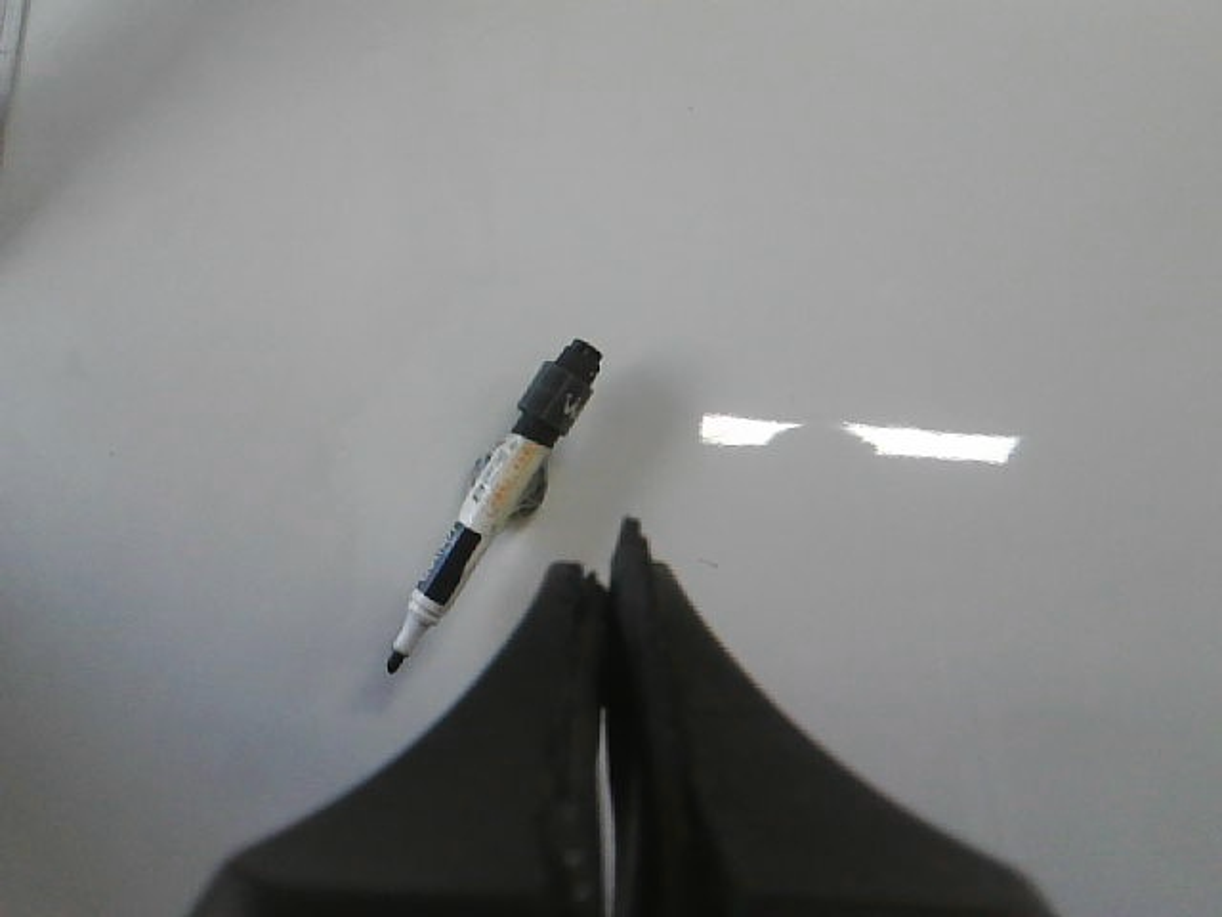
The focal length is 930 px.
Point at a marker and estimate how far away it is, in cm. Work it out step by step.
Location: (558, 392)
Edge pixels: (388, 664), (588, 344)
Apparent size = √((588 − 388)² + (664 − 344)²) = 377 px
True size ≈ 13.7 cm
Distance = focal length × true size ÷ apparent size = 930 × 13.7 ÷ 377 = 33.8 cm
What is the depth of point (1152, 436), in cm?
36.3
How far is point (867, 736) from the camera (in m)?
0.355
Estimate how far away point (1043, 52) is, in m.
0.382
